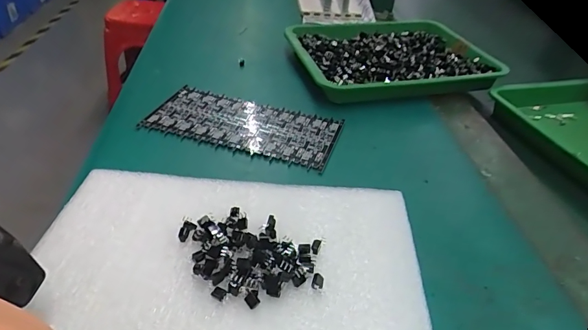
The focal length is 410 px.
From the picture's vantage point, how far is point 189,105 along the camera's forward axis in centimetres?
37.6

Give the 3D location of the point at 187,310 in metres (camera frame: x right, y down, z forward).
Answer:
(-0.054, 0.073, 0.204)

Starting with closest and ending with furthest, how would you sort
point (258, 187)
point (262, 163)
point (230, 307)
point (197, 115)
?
point (230, 307), point (258, 187), point (262, 163), point (197, 115)

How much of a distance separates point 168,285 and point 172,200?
64mm

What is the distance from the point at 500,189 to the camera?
1.034 feet

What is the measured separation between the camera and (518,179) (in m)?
0.325

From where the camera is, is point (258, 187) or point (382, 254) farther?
point (258, 187)

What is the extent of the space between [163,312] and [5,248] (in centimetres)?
7.6

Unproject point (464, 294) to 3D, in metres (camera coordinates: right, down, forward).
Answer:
(0.098, 0.075, 0.233)

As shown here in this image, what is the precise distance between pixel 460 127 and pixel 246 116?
202 millimetres

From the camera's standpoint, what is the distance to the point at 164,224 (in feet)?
0.811

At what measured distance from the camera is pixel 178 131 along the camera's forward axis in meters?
0.343

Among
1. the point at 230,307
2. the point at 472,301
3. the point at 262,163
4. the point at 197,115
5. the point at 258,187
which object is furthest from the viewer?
the point at 197,115

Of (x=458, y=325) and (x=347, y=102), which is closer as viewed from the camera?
(x=458, y=325)

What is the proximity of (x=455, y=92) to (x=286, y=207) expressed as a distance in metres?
0.265

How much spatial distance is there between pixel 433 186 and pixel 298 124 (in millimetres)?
126

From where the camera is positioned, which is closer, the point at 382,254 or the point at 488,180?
the point at 382,254

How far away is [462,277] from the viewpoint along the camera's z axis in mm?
244

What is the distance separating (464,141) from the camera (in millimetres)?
366

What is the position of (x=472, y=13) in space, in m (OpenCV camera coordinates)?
(0.424, -0.359, 0.962)

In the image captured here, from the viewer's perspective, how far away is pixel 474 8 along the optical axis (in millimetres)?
953

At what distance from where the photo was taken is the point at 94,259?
0.228 metres

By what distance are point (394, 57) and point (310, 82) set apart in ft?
0.372
